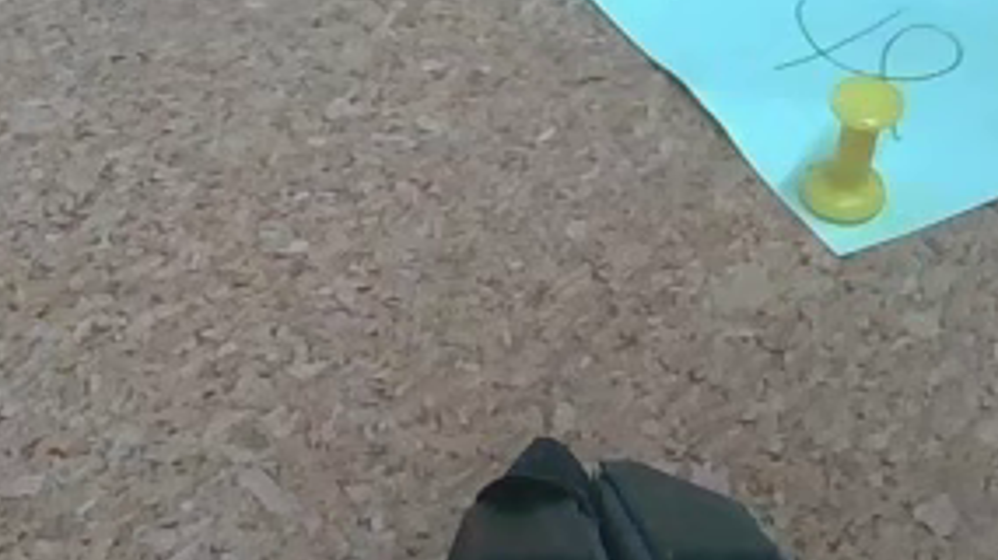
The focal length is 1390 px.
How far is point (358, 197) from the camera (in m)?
0.13
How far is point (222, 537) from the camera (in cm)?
10.6
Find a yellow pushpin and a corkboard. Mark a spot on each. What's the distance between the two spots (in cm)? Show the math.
Yellow pushpin: pixel (845, 194), depth ~ 13.0 cm
Corkboard: pixel (5, 166), depth ~ 13.4 cm
Offset across the image ~ 8.1 cm
Depth offset = 13.4 - 13.0 = 0.4 cm
Distance = sqrt(offset across the image**2 + depth offset**2) = sqrt(8.1**2 + 0.4**2) = 8.1 cm
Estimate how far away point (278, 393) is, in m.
0.12
